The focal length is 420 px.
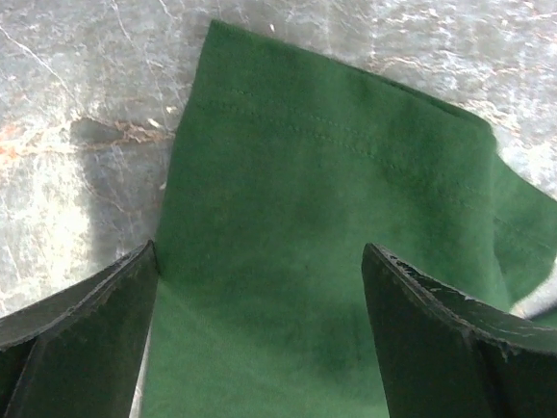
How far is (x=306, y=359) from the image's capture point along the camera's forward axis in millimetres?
163

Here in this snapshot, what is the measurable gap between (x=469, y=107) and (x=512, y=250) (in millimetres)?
64

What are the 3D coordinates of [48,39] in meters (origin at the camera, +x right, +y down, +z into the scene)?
(-0.071, -0.052, 0.124)

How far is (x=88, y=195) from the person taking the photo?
0.140 metres

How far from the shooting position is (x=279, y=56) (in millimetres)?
138

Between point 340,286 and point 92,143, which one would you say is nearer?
point 92,143

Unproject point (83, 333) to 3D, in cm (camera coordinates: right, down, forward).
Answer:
(-4.1, 2.6, 8.5)

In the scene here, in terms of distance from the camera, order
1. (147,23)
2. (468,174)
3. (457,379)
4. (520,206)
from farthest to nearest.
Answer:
(520,206), (468,174), (147,23), (457,379)

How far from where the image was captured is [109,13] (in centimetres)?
12.6

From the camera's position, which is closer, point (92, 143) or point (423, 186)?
point (92, 143)

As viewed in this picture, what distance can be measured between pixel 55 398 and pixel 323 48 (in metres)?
0.128

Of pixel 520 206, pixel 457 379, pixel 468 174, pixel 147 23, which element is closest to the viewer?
pixel 457 379

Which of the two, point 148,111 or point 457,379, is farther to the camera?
point 148,111

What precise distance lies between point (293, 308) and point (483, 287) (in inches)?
3.02

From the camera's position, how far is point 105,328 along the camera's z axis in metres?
0.097

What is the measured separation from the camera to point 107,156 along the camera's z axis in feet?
0.452

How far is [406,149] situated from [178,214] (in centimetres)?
8.5

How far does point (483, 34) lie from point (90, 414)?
0.577 feet

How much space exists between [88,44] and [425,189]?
0.126 metres

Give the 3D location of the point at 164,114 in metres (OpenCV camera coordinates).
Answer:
(-0.038, -0.032, 0.138)

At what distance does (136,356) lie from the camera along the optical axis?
12.0 centimetres

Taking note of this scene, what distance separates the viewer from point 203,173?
5.64 inches

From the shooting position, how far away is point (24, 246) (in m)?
0.139
